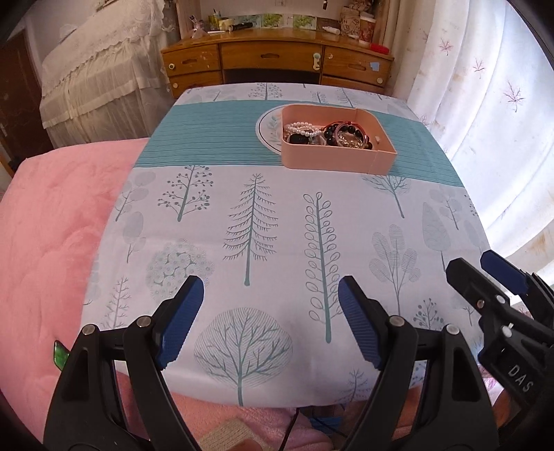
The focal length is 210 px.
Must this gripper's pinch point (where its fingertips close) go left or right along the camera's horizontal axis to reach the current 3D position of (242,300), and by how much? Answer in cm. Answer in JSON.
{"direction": "left", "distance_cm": 3.1}

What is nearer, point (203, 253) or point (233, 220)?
point (203, 253)

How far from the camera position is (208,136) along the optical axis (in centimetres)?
37.0

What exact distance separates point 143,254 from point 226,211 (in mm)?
128

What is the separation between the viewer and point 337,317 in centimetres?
20.3

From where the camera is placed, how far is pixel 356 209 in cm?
27.8

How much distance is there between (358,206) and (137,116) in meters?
1.349

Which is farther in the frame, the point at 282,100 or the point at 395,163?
the point at 282,100

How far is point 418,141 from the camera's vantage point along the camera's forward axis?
380 millimetres

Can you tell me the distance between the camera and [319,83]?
2.923ft

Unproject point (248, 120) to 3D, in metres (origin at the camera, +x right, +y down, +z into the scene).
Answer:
(-0.046, -0.195, 0.396)

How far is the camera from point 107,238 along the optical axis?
0.837 feet

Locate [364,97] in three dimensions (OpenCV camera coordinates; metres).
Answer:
(0.256, -0.332, 0.479)

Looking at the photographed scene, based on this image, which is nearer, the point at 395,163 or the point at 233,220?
the point at 233,220

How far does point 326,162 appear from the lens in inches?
11.94

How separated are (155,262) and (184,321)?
18.6 centimetres

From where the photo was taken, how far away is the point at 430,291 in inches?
8.22

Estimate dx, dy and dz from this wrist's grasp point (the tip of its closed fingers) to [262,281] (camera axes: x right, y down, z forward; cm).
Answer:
(-1.0, 3.4, 9.7)

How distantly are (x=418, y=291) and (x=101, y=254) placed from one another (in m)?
0.441

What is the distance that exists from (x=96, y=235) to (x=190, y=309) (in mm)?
507

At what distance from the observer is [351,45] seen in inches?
27.15

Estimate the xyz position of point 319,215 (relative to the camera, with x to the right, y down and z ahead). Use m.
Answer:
(0.062, -0.003, 0.273)

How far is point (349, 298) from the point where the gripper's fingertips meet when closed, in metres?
0.052

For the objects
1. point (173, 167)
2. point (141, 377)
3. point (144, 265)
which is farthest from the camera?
point (173, 167)

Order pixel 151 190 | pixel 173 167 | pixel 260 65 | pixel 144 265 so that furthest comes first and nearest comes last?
pixel 260 65
pixel 173 167
pixel 151 190
pixel 144 265

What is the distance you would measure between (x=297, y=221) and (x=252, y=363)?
175 mm

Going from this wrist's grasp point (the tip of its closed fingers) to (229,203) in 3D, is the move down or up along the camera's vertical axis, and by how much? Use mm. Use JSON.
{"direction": "up", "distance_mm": 56}
